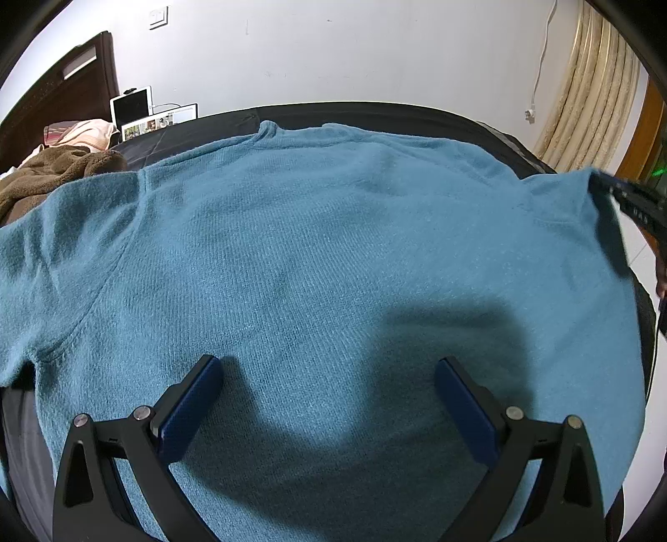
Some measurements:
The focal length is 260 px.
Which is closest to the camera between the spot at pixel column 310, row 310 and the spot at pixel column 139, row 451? spot at pixel column 139, row 451
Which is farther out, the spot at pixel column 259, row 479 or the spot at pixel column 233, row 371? spot at pixel column 233, row 371
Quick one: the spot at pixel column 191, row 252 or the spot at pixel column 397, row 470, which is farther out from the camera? spot at pixel column 191, row 252
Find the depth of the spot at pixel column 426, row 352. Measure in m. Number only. 0.122
